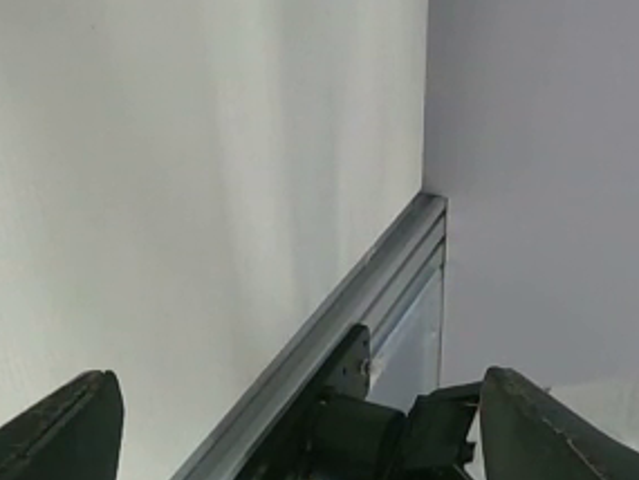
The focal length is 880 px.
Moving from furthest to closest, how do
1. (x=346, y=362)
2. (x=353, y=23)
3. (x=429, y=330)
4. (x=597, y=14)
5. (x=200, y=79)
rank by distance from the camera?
(x=429, y=330)
(x=597, y=14)
(x=346, y=362)
(x=353, y=23)
(x=200, y=79)

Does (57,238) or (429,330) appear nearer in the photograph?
(57,238)

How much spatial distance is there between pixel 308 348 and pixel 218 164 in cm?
20.0

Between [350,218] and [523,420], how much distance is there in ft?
1.740

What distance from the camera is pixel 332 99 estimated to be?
0.575 m

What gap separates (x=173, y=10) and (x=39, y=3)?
0.289 feet

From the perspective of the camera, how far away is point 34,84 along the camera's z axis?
0.323m

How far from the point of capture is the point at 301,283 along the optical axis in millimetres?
589

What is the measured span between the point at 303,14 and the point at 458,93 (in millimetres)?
316

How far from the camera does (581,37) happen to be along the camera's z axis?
2.401 ft

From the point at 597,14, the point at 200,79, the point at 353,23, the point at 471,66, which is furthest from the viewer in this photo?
the point at 471,66

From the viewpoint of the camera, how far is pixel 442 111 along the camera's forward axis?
81.4 cm

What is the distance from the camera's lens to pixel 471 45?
775 mm

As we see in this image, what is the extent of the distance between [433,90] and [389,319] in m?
0.216

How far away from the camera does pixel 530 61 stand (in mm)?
760

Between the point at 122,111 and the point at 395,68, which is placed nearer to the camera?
the point at 122,111

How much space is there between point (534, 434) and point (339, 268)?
1.756 feet

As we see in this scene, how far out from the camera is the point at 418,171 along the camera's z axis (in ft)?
2.534

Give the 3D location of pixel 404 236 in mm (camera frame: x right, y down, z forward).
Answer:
(75, -3, 777)

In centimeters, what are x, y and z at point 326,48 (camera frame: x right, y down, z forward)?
(0.4, -11.9, 55.3)

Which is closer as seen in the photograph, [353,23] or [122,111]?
[122,111]

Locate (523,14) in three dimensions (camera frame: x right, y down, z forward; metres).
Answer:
(0.170, -0.188, 0.744)

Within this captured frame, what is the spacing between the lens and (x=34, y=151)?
329 mm
